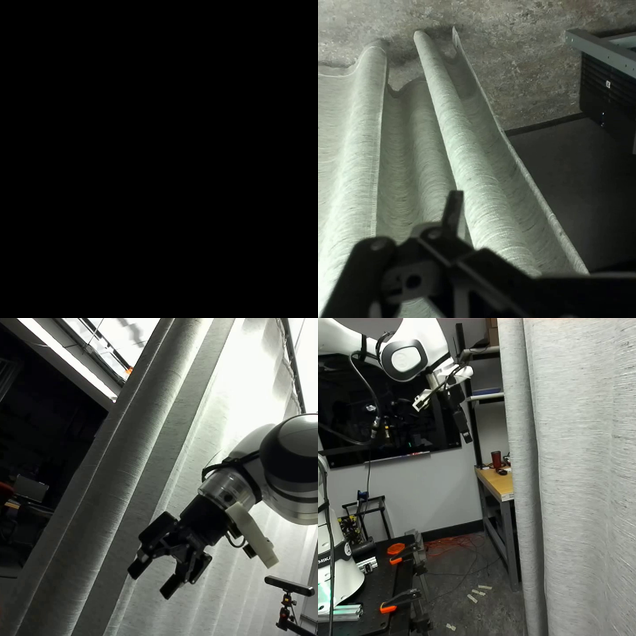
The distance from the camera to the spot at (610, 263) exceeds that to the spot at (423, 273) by 2.17 m.
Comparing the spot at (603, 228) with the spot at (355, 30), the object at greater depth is the spot at (603, 228).
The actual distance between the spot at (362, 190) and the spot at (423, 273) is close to 0.39 m.
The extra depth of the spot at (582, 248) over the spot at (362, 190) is 1.66 m.
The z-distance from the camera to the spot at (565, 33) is 1.41 m.
